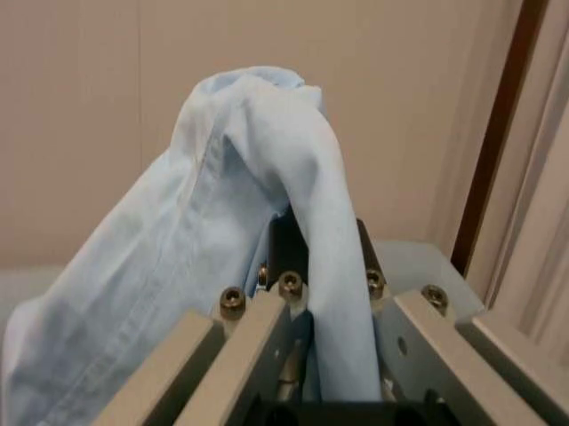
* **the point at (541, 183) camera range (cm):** 87
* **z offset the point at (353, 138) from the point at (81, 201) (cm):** 16
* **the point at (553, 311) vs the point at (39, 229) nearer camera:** point at (39, 229)
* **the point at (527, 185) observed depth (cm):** 92
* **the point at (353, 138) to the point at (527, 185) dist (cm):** 71
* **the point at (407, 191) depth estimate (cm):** 72
